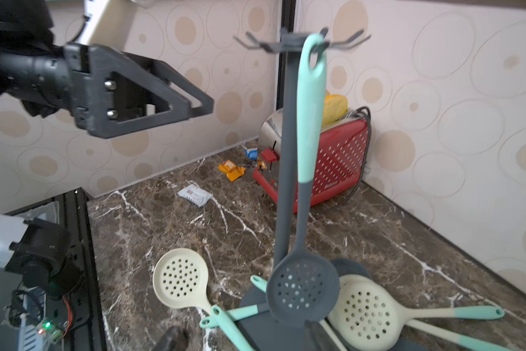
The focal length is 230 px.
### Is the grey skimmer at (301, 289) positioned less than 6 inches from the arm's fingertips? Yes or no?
no

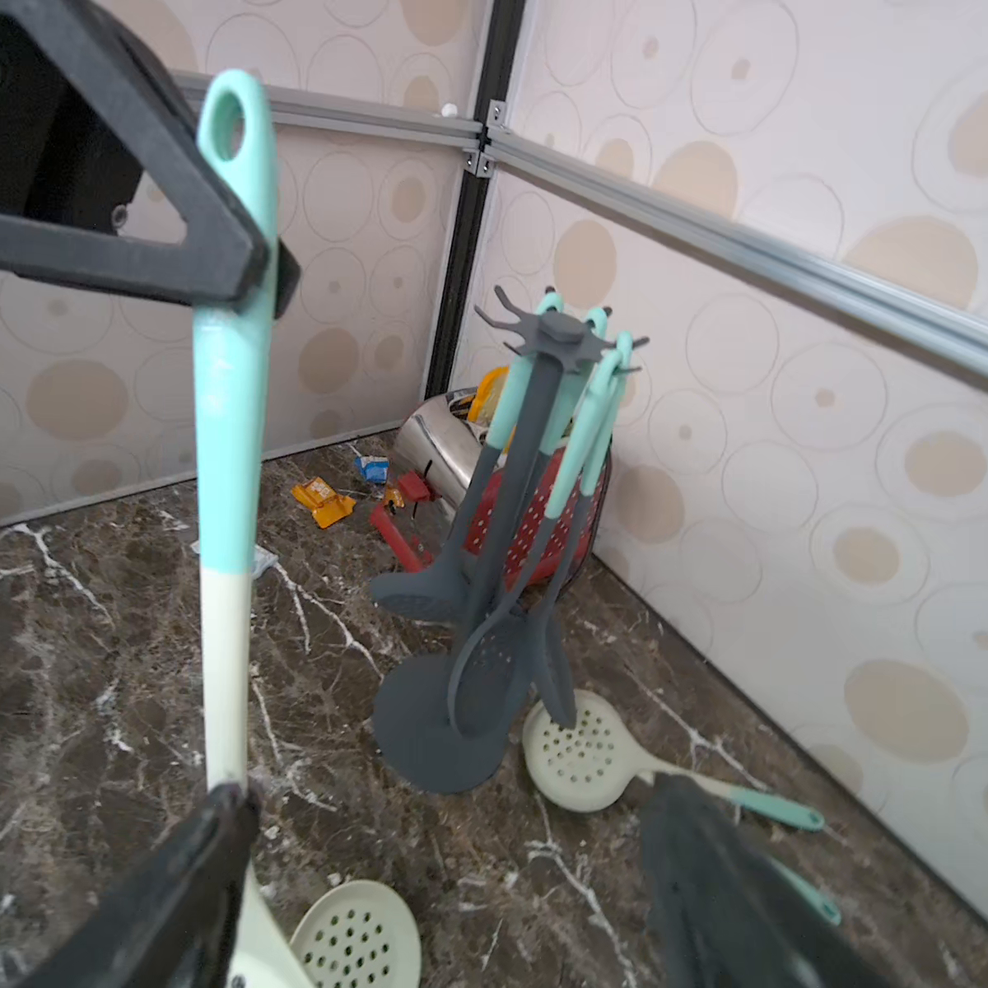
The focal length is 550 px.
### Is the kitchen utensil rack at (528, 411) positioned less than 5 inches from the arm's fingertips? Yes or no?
no

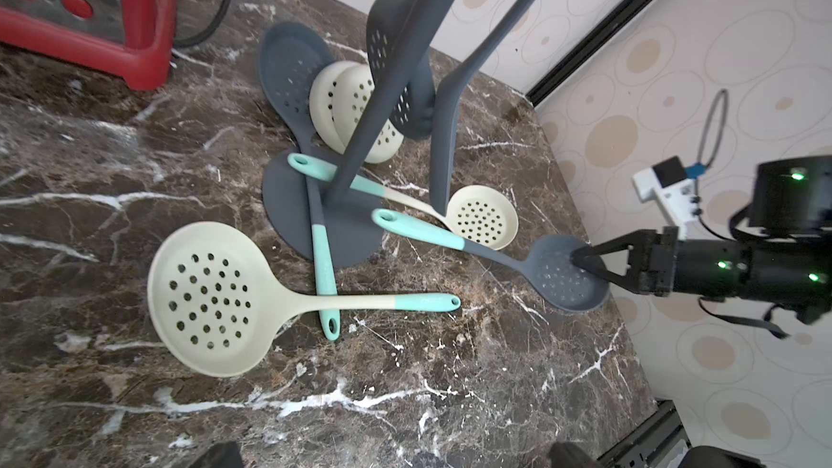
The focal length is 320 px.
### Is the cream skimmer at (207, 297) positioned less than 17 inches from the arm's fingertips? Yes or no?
yes

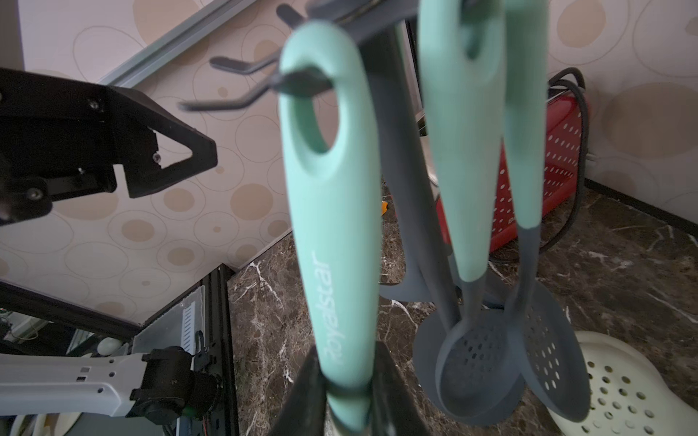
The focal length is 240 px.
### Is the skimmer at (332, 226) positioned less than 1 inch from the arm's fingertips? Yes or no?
no

